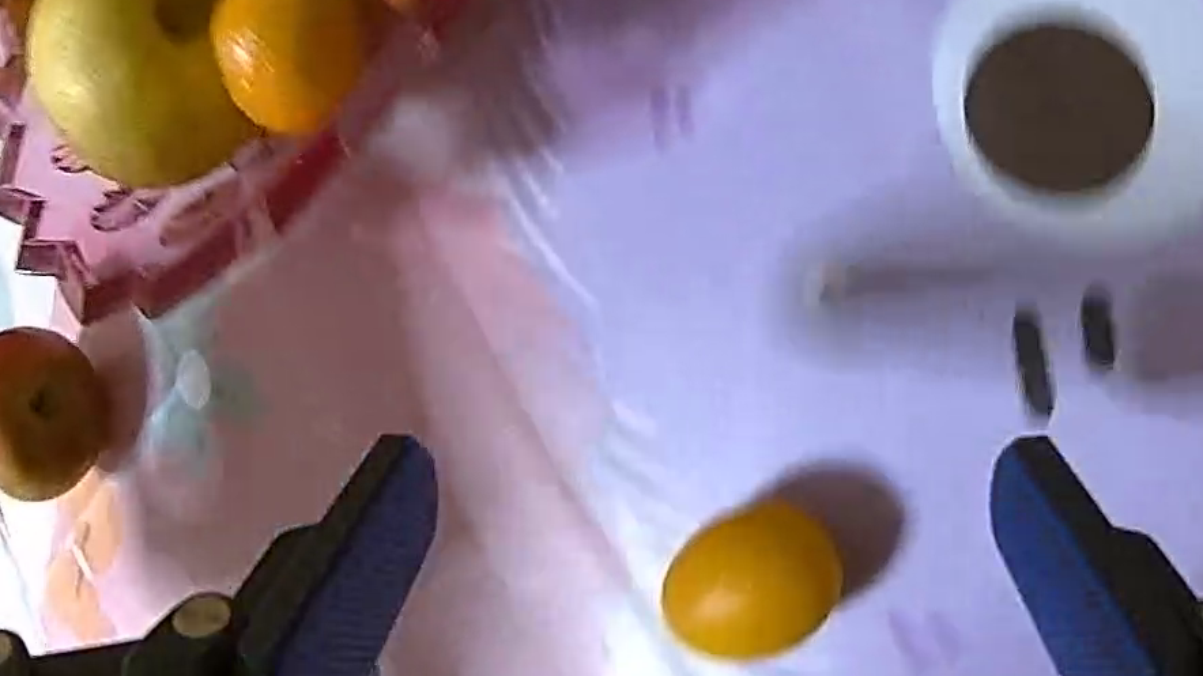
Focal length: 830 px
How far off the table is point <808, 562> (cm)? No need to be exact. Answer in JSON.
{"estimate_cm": 2}
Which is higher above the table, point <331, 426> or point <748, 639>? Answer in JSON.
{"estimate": "point <748, 639>"}
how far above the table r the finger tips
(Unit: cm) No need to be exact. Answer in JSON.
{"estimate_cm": 5}
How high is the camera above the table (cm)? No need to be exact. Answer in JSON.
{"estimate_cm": 17}
